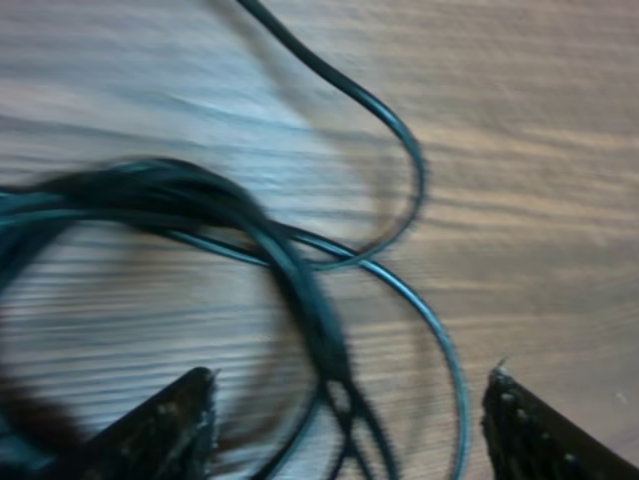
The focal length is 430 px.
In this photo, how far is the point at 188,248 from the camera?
15.5 cm

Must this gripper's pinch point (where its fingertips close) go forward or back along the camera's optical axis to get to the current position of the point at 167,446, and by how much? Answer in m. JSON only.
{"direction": "back", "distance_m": 0.019}

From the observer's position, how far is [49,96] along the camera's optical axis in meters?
0.14

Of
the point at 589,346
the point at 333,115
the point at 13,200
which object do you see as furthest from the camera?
the point at 589,346

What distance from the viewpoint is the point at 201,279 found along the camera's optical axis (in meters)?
0.16

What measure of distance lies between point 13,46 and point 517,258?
205mm

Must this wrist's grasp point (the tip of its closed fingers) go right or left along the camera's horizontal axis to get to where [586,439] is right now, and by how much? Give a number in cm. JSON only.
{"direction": "right", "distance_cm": 3.2}

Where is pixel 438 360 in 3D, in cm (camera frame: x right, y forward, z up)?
(5.3, 18.7, -5.3)

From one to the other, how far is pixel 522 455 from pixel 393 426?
0.383 ft

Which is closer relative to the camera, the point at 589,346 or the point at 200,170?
the point at 200,170

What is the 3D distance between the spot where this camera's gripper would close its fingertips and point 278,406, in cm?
8.2

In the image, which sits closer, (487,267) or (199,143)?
(199,143)

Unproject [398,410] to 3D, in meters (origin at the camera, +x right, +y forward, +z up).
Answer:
(0.034, 0.183, -0.073)

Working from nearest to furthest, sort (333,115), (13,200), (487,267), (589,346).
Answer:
(13,200), (333,115), (487,267), (589,346)

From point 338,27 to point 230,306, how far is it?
0.11 m

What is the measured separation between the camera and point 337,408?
17.5cm

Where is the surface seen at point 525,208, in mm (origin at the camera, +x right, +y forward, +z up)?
(97, 195, 15)

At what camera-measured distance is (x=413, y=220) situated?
17.9 cm

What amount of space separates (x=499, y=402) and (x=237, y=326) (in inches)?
3.99

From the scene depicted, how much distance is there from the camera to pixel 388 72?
171 millimetres

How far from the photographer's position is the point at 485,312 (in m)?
0.19

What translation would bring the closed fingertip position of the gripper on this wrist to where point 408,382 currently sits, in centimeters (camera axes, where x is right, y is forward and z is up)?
(3.1, 8.9, -2.7)

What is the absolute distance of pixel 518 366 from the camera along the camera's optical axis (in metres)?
0.20

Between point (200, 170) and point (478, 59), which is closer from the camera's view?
point (200, 170)

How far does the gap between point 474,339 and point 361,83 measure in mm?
122

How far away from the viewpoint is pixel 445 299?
0.19 metres

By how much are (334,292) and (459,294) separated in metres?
0.06
